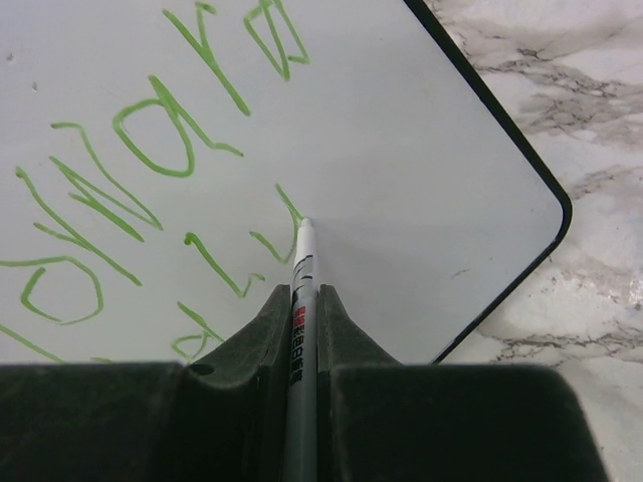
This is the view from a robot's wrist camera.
The camera sees the surface at (624, 376) at a depth of 23.3 cm.
The camera sees the surface at (71, 89) at a depth of 14.3 cm.
The camera sees the surface at (8, 337) at a depth of 18.0 cm.
The camera sees the surface at (184, 102) at a depth of 15.6 cm.
The camera sees the surface at (494, 179) at a depth of 21.1 cm.
